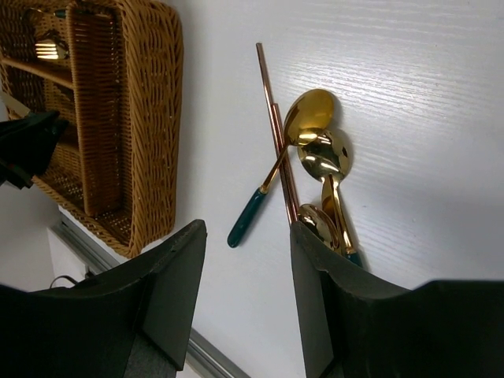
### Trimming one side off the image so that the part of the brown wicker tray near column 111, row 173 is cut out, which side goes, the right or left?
left

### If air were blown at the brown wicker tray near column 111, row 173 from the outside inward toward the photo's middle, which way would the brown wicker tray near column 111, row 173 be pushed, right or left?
right

